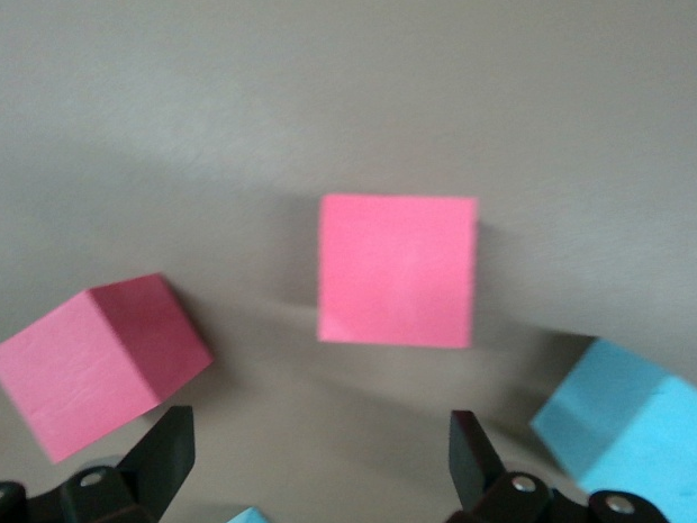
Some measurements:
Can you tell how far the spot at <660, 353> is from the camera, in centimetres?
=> Somewhere near 22.2 centimetres.
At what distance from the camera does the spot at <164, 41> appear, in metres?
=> The depth is 0.231 metres.
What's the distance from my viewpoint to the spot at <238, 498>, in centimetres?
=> Maybe 25.1 centimetres.
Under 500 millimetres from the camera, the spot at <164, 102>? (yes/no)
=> Yes.
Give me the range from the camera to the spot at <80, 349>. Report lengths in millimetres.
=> I'd say 184 millimetres.
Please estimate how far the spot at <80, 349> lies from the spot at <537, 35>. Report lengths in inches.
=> Just about 10.1 inches.
